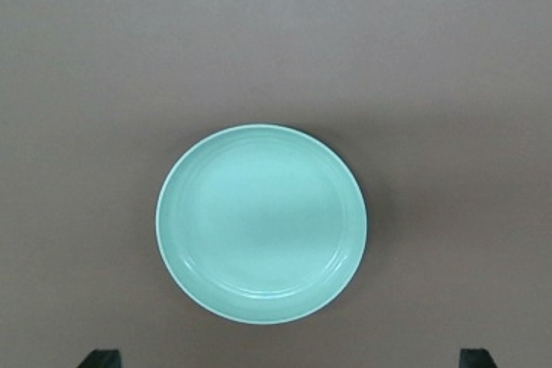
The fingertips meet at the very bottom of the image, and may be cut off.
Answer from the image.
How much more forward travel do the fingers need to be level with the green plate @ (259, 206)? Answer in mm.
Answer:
385 mm more.
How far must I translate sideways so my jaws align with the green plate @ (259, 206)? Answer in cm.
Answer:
For the green plate @ (259, 206): 5.6 cm to the left.
